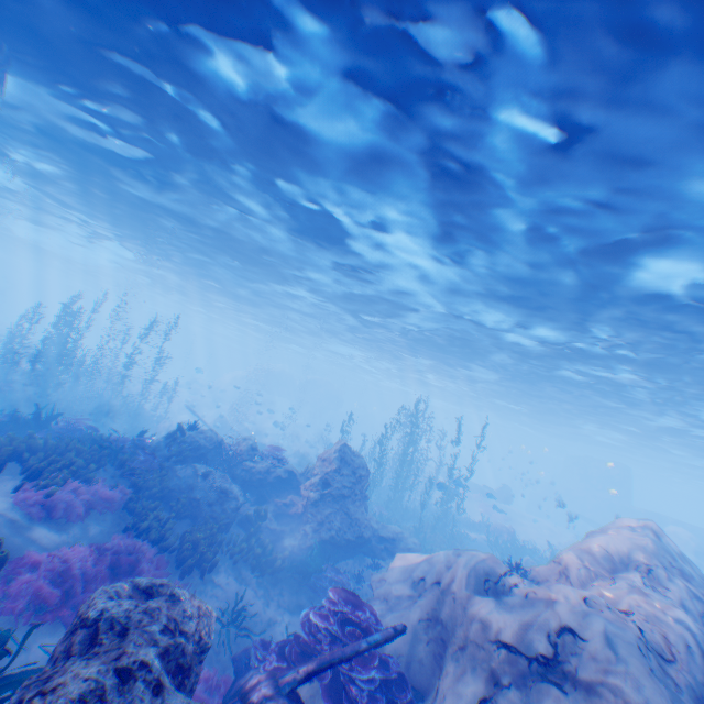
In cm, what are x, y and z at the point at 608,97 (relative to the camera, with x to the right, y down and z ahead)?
(469, -465, 643)

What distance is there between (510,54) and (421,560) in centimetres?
1191

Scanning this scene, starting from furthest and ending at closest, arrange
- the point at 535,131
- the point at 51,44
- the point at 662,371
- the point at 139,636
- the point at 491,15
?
the point at 662,371 > the point at 51,44 > the point at 535,131 > the point at 491,15 > the point at 139,636

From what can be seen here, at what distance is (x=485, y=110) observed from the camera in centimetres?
745

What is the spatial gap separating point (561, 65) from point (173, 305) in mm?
56202

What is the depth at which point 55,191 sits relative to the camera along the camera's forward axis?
21438 millimetres

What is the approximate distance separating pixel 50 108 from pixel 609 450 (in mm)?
62645

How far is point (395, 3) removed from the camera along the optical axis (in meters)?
6.13

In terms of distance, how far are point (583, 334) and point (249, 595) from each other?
16.9 m

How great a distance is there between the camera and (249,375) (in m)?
50.9

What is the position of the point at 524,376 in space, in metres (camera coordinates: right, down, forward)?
(13.02, 1.87, 26.62)

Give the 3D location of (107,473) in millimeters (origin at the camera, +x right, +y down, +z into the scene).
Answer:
(-7839, 3893, 11273)

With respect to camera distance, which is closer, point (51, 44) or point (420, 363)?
point (51, 44)

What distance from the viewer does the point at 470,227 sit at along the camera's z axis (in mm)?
11414

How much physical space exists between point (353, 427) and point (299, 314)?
97.4ft

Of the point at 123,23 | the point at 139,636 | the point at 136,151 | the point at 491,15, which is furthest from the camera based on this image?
the point at 136,151

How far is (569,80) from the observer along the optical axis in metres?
6.39

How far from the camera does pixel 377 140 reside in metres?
9.20

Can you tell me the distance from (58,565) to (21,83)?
1523 cm

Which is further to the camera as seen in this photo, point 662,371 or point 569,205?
point 662,371

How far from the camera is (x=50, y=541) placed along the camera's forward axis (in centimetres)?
778

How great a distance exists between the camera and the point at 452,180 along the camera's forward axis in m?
9.71

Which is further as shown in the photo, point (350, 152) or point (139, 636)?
point (350, 152)
